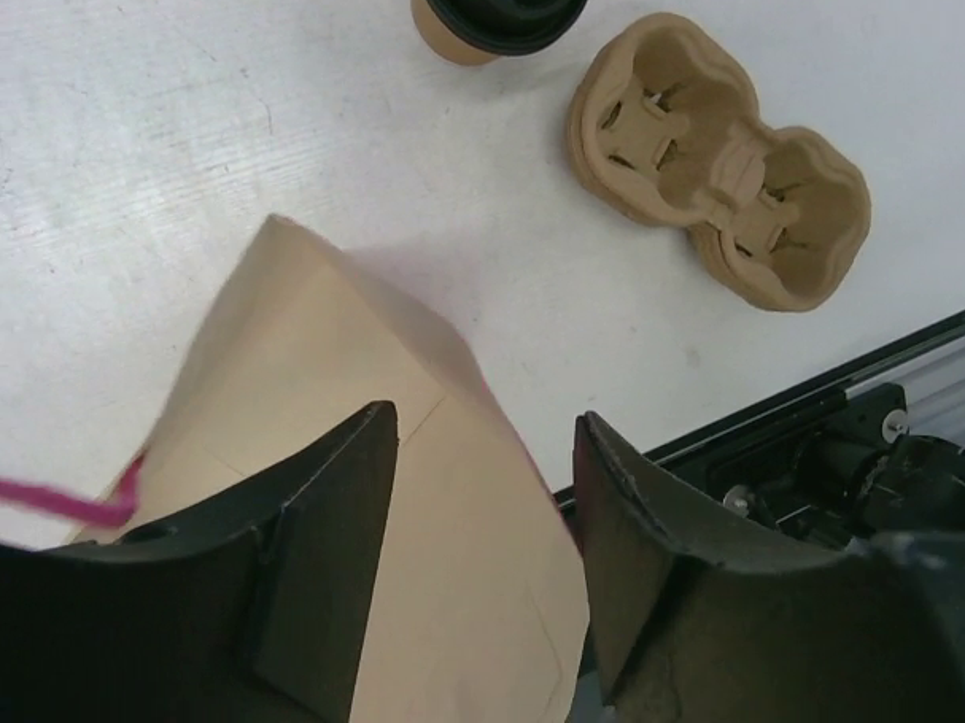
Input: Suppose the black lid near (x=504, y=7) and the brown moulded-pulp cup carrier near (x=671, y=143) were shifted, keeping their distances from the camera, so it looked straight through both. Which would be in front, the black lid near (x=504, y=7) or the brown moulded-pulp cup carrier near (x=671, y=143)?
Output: the black lid
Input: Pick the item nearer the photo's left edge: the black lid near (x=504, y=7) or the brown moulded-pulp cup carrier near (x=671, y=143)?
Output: the black lid
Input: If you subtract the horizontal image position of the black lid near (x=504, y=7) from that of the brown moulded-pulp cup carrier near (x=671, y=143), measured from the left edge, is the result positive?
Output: yes
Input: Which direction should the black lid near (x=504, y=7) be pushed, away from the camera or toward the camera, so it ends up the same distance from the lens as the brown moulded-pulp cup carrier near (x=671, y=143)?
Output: away from the camera
